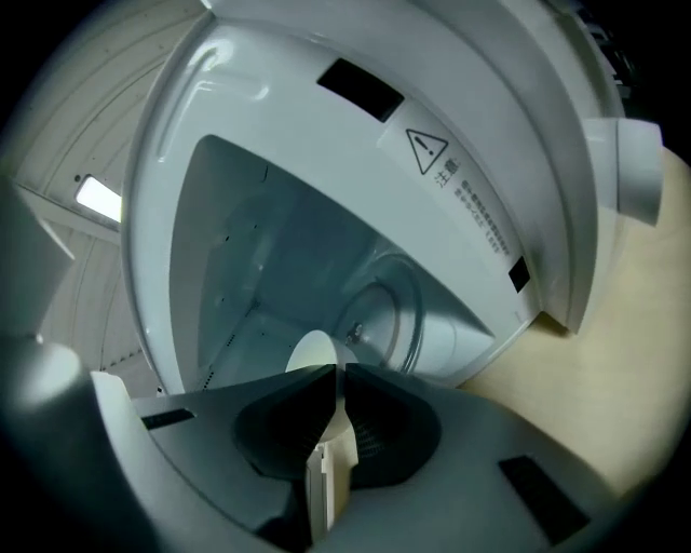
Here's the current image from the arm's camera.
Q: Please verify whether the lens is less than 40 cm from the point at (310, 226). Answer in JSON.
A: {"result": true}
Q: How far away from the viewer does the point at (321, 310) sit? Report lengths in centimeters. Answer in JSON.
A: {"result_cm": 38.2}
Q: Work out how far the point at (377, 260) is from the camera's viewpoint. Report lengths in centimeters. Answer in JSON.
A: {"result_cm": 29.8}
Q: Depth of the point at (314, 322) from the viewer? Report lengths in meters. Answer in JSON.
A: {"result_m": 0.393}
